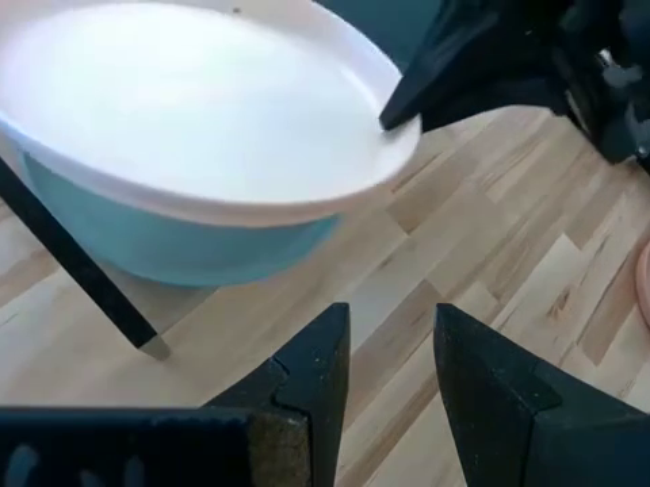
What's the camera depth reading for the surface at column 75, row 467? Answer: ~3.6 cm
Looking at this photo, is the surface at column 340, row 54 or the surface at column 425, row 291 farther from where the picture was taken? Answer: the surface at column 425, row 291
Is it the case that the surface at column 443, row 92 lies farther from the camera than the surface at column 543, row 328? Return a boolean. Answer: false
